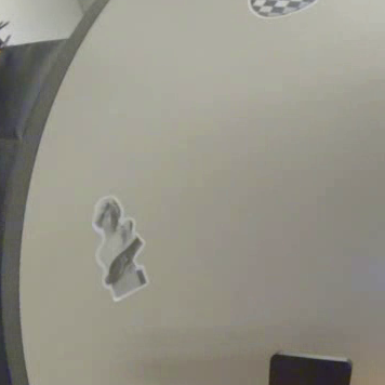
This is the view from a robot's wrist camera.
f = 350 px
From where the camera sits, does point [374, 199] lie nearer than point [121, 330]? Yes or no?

Yes.

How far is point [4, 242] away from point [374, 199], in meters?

0.258

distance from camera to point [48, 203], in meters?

0.246

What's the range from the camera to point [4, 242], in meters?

0.241

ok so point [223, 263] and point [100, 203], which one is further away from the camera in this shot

point [100, 203]

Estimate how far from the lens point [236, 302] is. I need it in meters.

0.161

